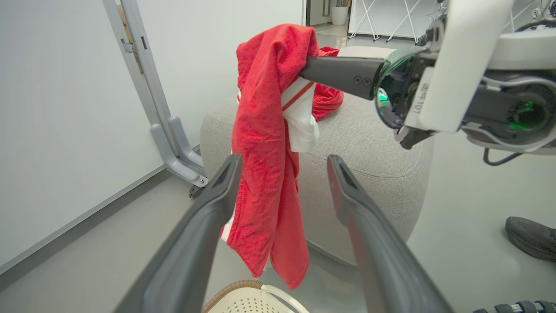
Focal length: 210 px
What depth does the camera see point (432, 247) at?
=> approximately 60.0 cm
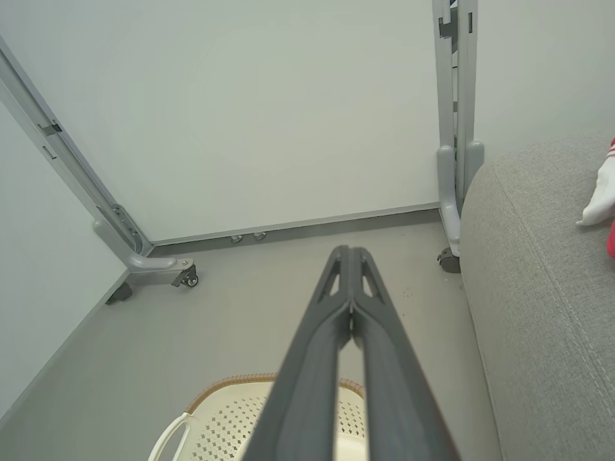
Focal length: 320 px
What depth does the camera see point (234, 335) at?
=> approximately 78.0 cm
